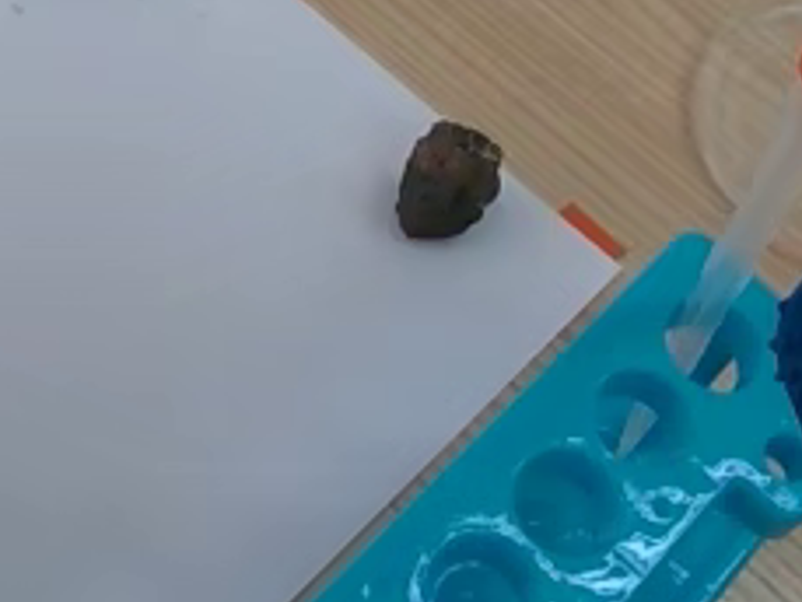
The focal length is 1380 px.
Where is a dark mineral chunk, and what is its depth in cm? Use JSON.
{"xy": [446, 190], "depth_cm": 32.2}
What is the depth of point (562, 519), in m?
0.246
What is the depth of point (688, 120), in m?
0.371
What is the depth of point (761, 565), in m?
0.308
